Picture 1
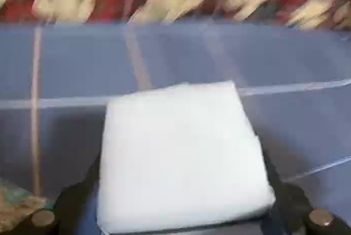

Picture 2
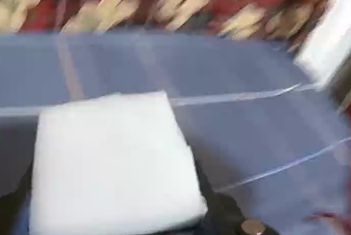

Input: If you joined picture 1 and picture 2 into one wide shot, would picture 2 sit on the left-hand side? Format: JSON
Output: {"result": "no"}
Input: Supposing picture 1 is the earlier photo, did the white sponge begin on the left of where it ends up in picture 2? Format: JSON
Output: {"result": "no"}
